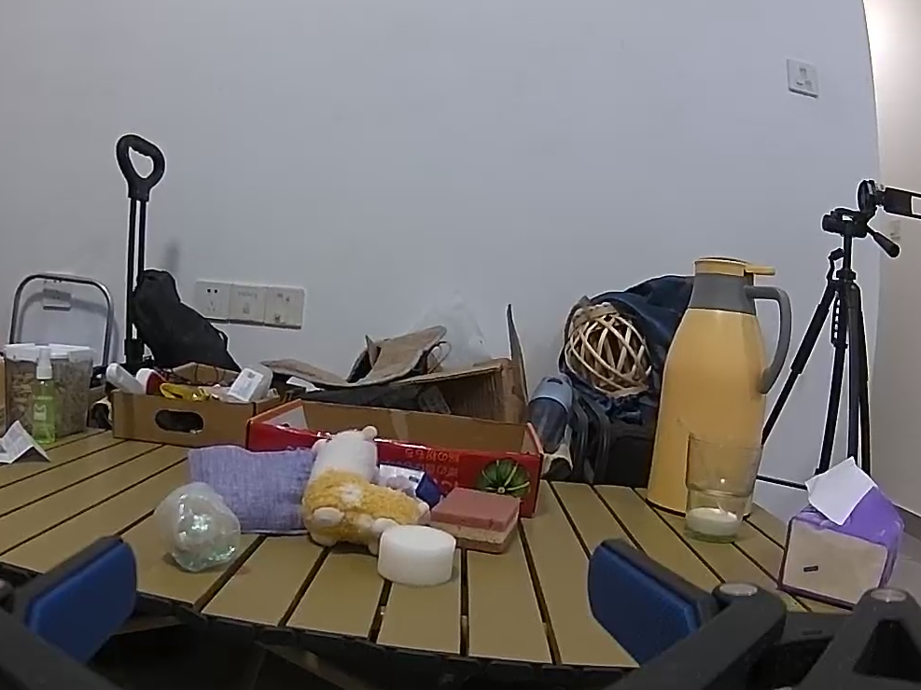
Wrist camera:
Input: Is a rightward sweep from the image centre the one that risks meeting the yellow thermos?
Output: Yes
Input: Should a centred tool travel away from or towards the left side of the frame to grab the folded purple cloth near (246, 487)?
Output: Towards
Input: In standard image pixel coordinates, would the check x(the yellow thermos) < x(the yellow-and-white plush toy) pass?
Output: No
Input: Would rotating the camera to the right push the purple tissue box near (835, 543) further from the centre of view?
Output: No
